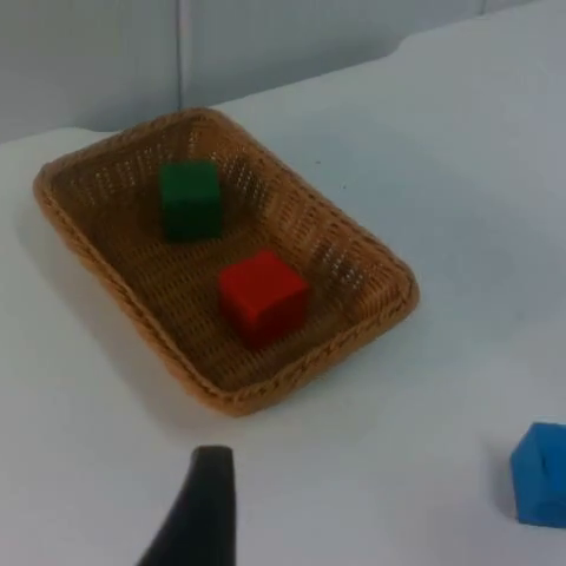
Give the depth of the green cube located at (191, 198) relative to the camera.
Answer:
23.4in.
The green cube located at (191, 198) less wide than 1in? Answer yes or no.
Answer:
No.
I'm curious how wide the red cube located at (262, 296) is.
Answer:
2.4in.
Can you tell how far the red cube located at (262, 296) is from the camera?
Answer:
20.8in.
Estimate the camera's range to the blue cube located at (541, 473).
Answer:
18.0in.
